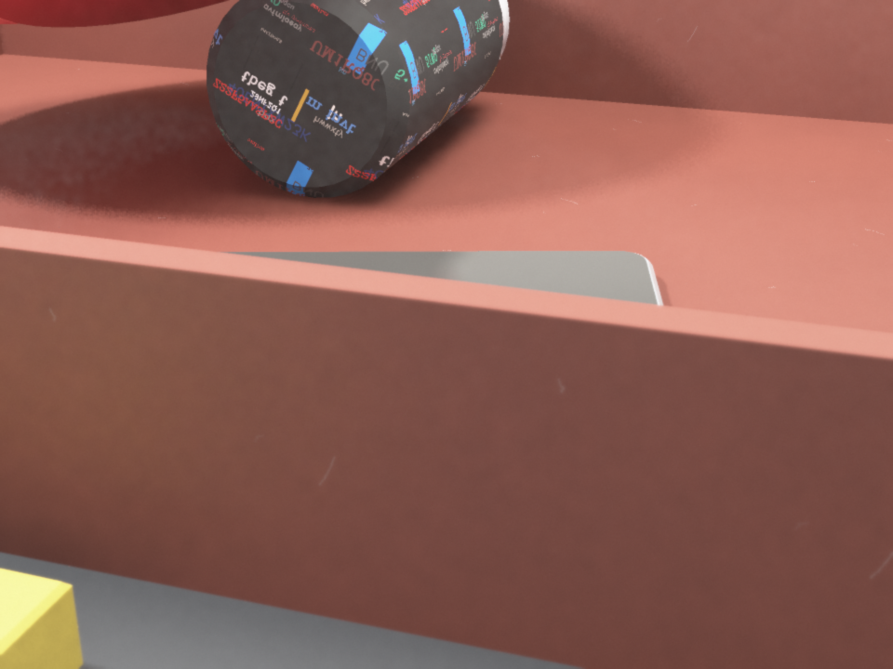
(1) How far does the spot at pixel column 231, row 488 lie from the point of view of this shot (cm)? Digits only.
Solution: 30.3
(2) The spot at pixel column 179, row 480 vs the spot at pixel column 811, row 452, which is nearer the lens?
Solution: spot at pixel column 811, row 452
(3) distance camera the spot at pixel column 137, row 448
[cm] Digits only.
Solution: 30.7
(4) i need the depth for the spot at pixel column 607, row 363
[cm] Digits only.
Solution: 26.3
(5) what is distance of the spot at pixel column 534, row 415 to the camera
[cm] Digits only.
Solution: 27.2
